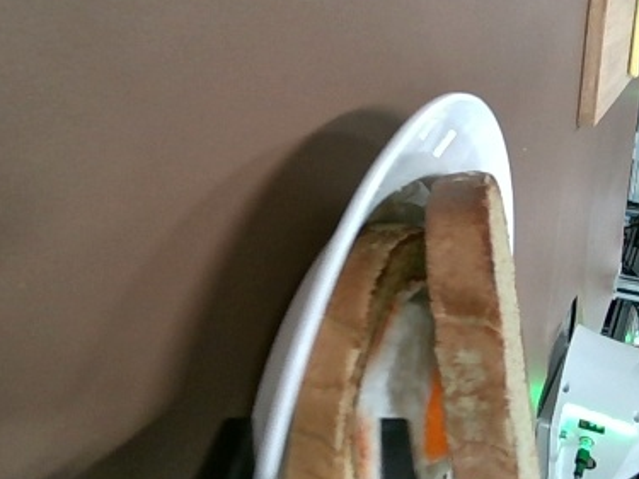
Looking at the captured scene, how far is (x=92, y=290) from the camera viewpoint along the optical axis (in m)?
0.128

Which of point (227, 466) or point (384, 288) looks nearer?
point (227, 466)

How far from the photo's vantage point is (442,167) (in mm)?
230

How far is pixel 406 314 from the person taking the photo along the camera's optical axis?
0.655 ft

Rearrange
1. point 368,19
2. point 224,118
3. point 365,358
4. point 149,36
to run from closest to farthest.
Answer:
point 149,36 < point 224,118 < point 365,358 < point 368,19

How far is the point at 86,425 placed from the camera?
0.435 ft

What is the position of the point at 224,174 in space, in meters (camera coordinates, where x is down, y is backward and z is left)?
(-0.015, -0.157, 0.022)

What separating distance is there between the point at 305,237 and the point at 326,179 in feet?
0.062

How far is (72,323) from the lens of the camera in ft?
0.410

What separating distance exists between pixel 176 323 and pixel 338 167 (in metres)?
0.078

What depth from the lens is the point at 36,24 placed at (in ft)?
0.354

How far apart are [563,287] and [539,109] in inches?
11.81

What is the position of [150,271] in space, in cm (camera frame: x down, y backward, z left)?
(0.7, -14.1, 3.5)

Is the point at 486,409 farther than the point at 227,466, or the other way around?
the point at 486,409

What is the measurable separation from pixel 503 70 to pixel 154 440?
0.281 m

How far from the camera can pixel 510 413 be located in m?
0.168

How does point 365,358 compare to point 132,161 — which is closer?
point 132,161

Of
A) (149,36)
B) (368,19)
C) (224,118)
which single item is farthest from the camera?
(368,19)

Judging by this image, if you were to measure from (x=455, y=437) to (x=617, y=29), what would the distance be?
619 mm

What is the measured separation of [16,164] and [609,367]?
731 mm

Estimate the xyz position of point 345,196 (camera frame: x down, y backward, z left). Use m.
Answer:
(-0.014, -0.213, -0.008)

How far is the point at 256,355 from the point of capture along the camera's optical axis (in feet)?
0.600

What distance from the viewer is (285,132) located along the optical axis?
0.579 feet
